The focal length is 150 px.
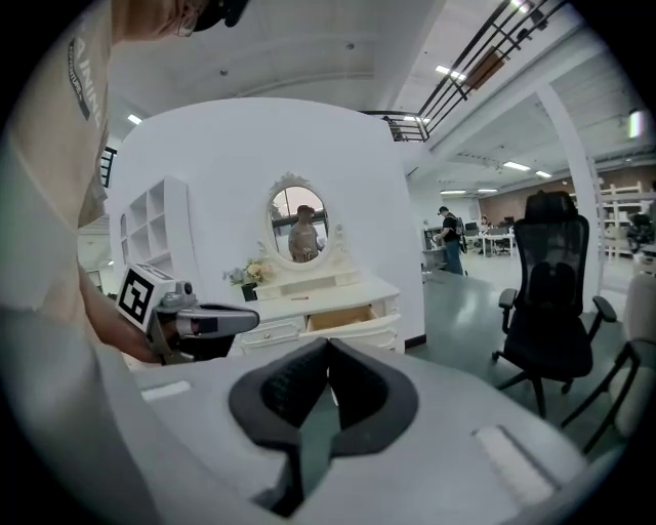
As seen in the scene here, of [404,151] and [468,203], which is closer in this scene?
[404,151]

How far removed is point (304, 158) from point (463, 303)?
2528mm

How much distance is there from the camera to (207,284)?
1158 mm

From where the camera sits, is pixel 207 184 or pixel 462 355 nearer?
pixel 462 355

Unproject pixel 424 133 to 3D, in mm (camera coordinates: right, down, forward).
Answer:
(2064, -2791, 2517)

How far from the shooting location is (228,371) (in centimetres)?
5.4

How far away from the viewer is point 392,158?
1098 millimetres

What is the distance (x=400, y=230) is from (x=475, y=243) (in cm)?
527.0

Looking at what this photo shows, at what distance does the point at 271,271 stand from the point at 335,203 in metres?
0.690

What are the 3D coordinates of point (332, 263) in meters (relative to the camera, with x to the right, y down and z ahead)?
(0.016, 0.013, 1.123)

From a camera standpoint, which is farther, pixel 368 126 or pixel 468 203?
pixel 468 203

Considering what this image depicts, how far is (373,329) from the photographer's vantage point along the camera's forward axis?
532 millimetres

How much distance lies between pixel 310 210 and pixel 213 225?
0.834 metres

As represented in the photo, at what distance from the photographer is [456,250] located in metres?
3.034

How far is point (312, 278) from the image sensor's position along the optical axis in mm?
1042

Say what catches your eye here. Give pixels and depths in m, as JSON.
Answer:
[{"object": "drawer", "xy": [346, 320], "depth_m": 0.819}]

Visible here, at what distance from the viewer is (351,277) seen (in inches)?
39.72

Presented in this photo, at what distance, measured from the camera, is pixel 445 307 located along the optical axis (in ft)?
5.791
